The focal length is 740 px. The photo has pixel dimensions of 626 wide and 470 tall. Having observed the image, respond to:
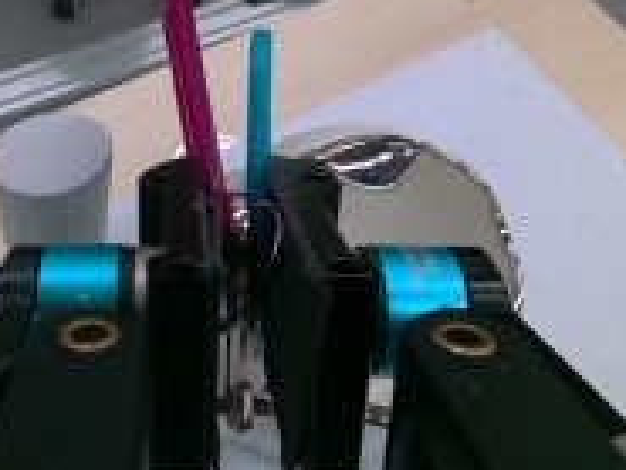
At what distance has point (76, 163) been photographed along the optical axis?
0.11 metres

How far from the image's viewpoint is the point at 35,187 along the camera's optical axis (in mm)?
107

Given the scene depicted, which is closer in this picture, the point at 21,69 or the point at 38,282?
the point at 38,282

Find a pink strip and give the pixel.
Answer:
[184,49]

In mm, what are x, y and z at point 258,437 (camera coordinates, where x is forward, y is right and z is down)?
(346, -26, 93)

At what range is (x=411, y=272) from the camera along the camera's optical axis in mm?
88

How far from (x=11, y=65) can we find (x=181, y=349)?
122.4cm

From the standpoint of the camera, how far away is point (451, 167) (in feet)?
1.09

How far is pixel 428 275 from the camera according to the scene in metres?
0.09

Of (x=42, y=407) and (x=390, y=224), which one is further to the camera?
(x=390, y=224)

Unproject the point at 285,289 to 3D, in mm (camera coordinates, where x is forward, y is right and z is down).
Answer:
(93, -4, 7)

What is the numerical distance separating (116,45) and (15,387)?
1.26 m

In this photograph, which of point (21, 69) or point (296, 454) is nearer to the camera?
point (296, 454)

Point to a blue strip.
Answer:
[262,99]

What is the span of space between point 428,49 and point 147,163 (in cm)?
22.7

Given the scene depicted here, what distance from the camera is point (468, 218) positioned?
0.34 m

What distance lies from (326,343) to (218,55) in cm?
42.3

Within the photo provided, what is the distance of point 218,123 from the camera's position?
0.46 meters

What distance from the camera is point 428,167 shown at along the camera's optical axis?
33.2cm
